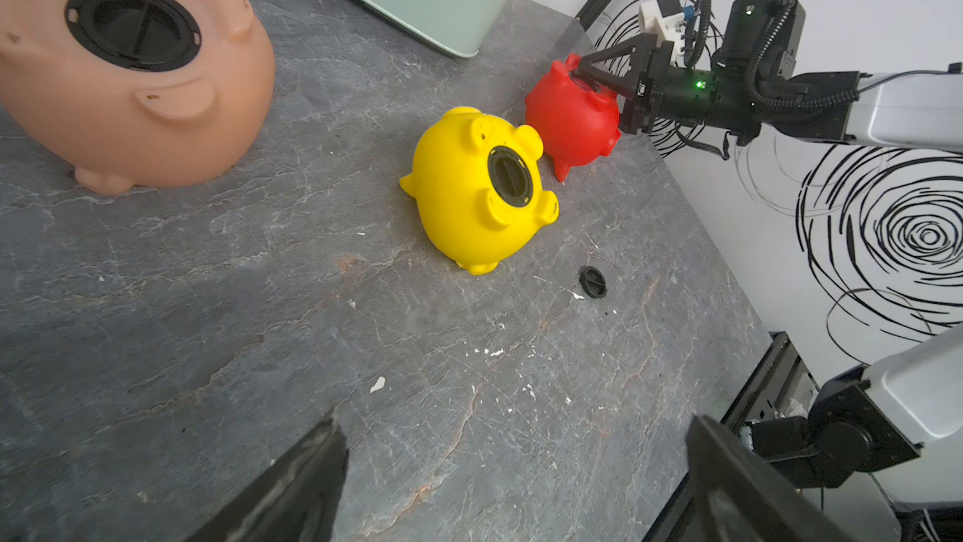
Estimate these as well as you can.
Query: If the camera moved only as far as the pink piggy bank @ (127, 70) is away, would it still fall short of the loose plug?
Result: Yes.
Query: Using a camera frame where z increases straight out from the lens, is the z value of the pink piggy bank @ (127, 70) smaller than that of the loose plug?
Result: Yes.
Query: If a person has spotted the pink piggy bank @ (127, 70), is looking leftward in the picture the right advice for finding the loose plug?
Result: No.
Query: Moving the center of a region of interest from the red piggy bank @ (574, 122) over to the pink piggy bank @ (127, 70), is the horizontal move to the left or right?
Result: Left.
